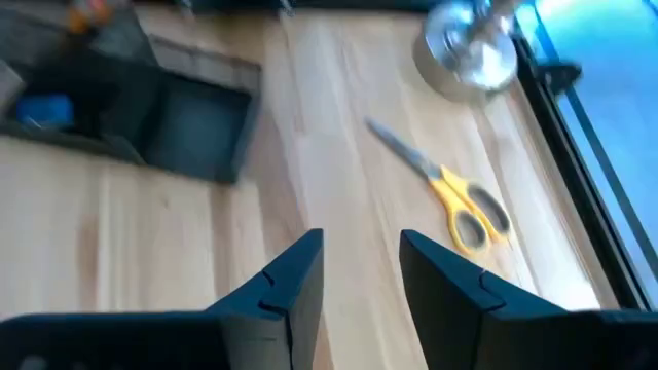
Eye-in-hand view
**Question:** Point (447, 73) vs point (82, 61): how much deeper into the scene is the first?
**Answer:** ~111 millimetres.

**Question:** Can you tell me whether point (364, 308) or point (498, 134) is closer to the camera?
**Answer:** Point (364, 308).

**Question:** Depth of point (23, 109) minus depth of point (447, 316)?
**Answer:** ~205 millimetres.

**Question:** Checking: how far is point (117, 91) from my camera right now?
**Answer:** ~288 millimetres.

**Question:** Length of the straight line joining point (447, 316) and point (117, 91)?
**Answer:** ~324 millimetres.

